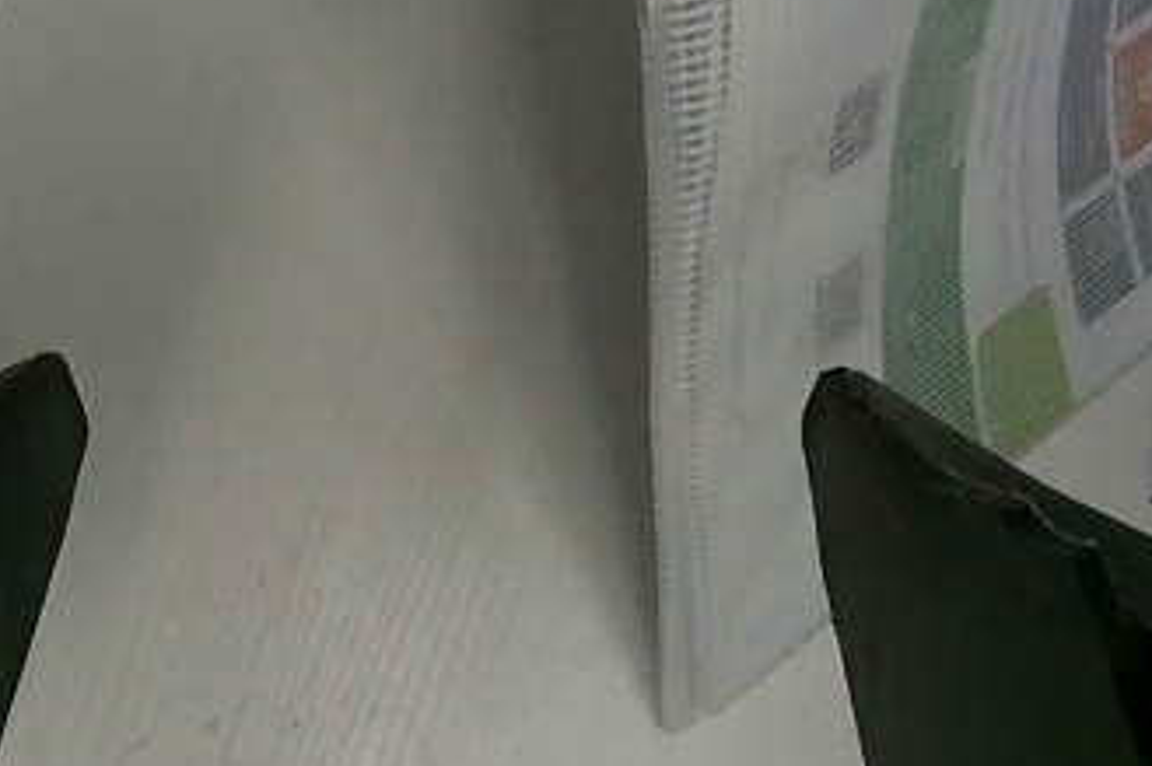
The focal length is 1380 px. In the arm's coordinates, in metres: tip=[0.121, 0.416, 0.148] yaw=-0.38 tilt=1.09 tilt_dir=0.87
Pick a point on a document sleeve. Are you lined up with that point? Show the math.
Document sleeve: pixel (845, 124)
Where the gripper would land if it went straight down: (110, 393)
Offset right in the picture ~ 0.130 m
Offset up in the picture ~ 0.055 m
Picture right, in the arm's axes = (cos(yaw), sin(yaw)) = (cos(-0.38), sin(-0.38)) = (0.929, -0.371)
Picture up, in the arm's axes = (-sin(yaw), cos(yaw)) = (0.371, 0.929)
Move = offset right * picture right + offset up * picture up = 0.130 * (0.929, -0.371) + 0.055 * (0.371, 0.929) = (0.141, 0.003) m
Goal = tip + move = (0.121, 0.416) + (0.141, 0.003) = (0.262, 0.419) m
Distance to move = sqrt(0.141**2 + 0.003**2) = 0.141 m
Lined up (within 0.02 m)? 0.141 >= 0.02, so no
